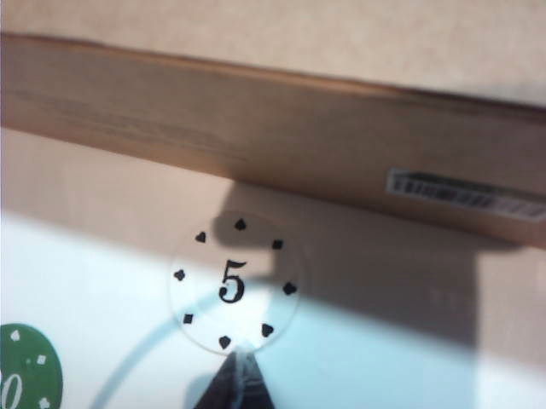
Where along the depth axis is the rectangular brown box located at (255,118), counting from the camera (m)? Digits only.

0.061

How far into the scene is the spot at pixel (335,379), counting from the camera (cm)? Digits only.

9.9

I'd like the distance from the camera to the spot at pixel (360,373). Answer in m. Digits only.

0.098

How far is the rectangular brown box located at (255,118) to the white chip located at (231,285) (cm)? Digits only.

6.2

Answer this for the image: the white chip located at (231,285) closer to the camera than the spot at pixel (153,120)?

nope

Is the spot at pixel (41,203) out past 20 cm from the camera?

nope

